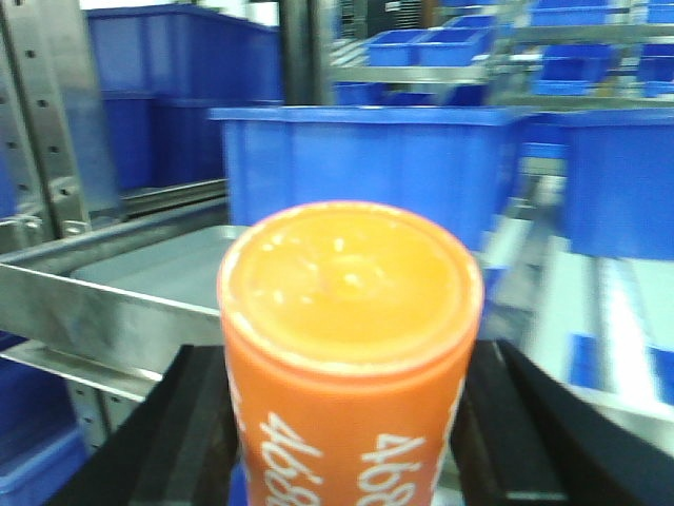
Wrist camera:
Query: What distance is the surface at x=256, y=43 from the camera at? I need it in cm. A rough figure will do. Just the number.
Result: 105
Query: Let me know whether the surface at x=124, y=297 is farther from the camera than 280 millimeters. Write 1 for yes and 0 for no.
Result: 1
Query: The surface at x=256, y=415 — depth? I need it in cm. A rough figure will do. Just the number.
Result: 9
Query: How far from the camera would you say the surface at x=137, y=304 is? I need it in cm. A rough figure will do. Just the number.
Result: 42
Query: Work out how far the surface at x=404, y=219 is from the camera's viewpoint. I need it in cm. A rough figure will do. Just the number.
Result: 10
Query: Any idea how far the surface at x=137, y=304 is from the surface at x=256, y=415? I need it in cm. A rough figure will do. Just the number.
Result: 37
